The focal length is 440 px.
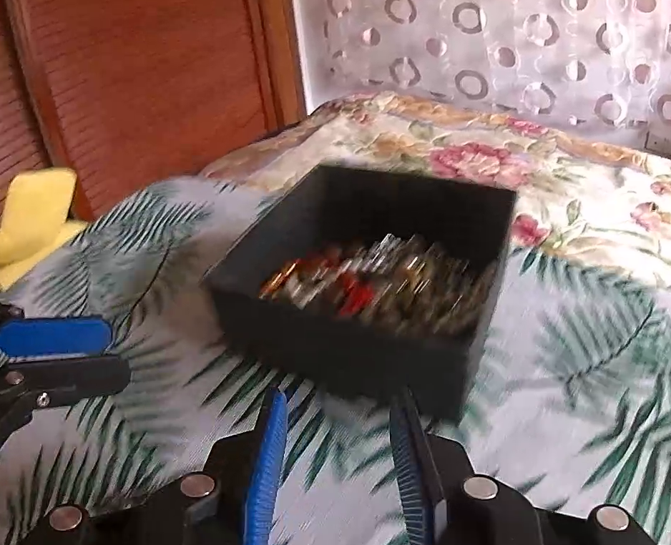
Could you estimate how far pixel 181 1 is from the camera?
0.910m

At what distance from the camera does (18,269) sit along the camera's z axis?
529mm

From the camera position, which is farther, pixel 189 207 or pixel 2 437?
pixel 189 207

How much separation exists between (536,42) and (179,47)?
1.451 m

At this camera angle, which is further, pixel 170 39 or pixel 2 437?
pixel 170 39

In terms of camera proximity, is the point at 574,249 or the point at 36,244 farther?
the point at 574,249

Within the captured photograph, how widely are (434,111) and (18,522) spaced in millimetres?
1361

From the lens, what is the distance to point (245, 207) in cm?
36.8

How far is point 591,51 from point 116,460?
6.637ft

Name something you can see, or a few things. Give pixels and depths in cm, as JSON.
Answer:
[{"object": "yellow plush", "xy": [19, 234], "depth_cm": 51.4}, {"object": "jewelry", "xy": [384, 288], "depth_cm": 22.6}]

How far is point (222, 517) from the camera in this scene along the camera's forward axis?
0.218 feet

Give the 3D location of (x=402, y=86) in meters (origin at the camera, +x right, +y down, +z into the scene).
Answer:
(0.327, -0.917, 2.023)

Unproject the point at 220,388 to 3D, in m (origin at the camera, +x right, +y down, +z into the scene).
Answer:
(-0.060, 0.060, 0.218)

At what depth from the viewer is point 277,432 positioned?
98 millimetres

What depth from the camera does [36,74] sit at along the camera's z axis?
2.147 ft

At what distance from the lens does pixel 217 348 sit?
24.1 centimetres

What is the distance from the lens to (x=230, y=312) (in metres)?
0.204

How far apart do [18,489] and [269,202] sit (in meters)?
0.290
